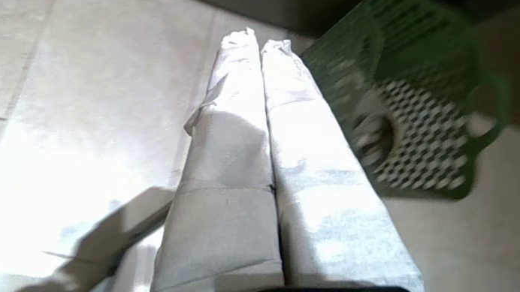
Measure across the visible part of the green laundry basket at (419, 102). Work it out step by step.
Actual size: about 39.0 cm
Edges: (359, 4), (472, 187)
Size in pixels = sqrt((472 - 359)^2 + (187 - 4)^2) = 215 px
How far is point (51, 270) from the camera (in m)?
0.88
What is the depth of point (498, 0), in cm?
91.6
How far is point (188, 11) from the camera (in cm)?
112.2
